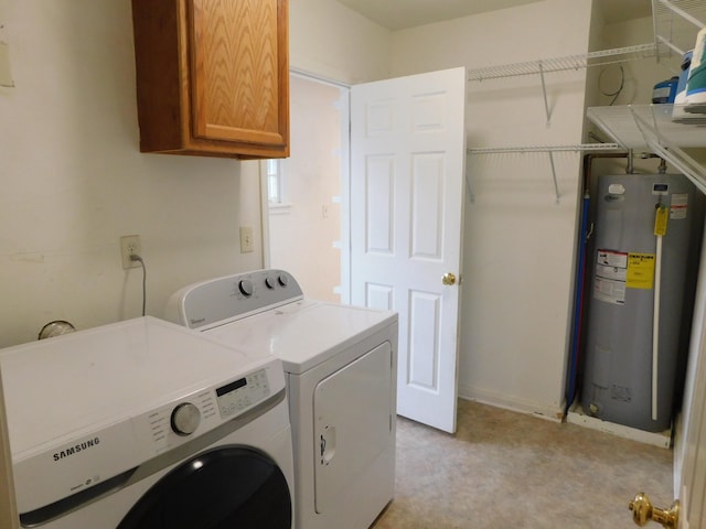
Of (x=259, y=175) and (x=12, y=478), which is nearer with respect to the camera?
(x=12, y=478)

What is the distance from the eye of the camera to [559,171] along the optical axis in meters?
2.55

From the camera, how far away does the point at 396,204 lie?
2627 mm

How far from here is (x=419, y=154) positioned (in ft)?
8.22

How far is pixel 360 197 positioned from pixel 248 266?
942 mm

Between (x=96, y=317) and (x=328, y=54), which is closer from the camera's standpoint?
(x=96, y=317)

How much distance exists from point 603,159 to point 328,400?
2.45 meters

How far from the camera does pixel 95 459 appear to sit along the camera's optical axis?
2.63 feet

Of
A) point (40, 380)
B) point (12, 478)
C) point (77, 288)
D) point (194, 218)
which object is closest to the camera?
point (12, 478)

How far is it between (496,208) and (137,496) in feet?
8.00

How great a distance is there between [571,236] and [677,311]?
0.66 m

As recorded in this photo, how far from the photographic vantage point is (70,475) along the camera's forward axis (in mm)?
771

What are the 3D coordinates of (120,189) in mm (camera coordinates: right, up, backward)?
(-796, 259, -1558)

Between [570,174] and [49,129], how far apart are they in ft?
7.95

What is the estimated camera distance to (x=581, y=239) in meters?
2.68

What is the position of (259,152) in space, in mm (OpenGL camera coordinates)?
(-352, 423, -1718)

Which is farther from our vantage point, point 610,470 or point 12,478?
point 610,470

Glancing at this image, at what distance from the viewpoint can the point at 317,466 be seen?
1.47 metres

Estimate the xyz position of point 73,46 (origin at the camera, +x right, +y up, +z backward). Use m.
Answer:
(-0.87, 0.68, -1.41)

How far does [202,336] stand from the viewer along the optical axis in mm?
1346

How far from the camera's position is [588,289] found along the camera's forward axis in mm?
2883

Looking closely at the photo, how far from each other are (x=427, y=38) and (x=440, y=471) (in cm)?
252

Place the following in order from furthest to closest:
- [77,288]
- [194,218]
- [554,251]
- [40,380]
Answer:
[554,251], [194,218], [77,288], [40,380]
